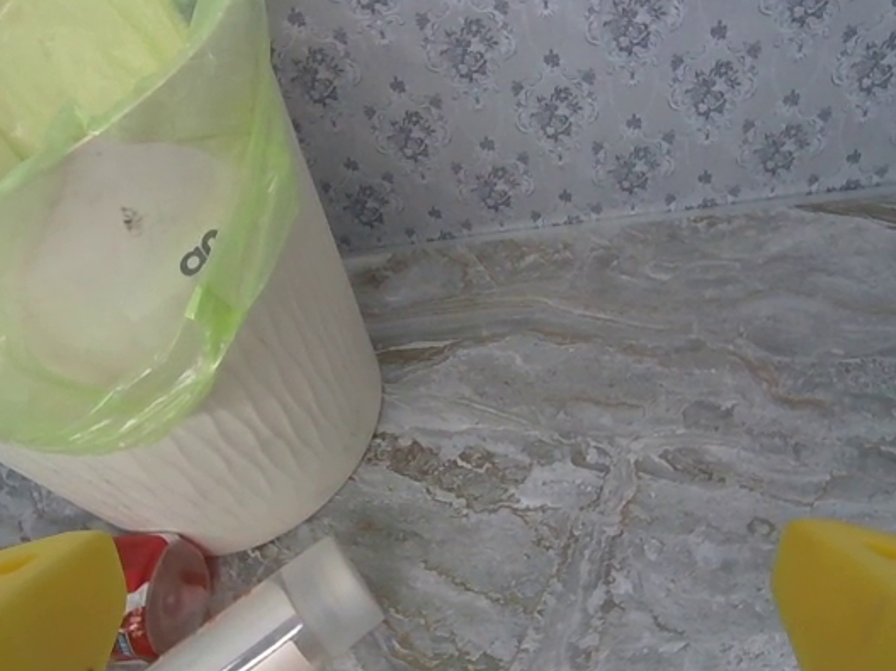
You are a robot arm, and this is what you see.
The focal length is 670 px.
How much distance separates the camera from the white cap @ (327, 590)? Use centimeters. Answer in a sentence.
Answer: In this image, the depth of the white cap @ (327, 590) is roughly 35.9 cm.
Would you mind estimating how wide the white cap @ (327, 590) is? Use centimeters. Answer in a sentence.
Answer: The span of the white cap @ (327, 590) from edge to edge is 3.6 cm.
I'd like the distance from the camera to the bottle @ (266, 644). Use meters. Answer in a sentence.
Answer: Along the camera's viewing axis, the bottle @ (266, 644) is 0.344 m out.
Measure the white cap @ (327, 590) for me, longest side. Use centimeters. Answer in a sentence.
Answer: The span of the white cap @ (327, 590) along its longest direction is 5.5 cm.
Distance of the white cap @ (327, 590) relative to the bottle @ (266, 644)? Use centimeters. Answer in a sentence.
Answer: The white cap @ (327, 590) lies at a distance from the bottle @ (266, 644) of about 4.0 cm.
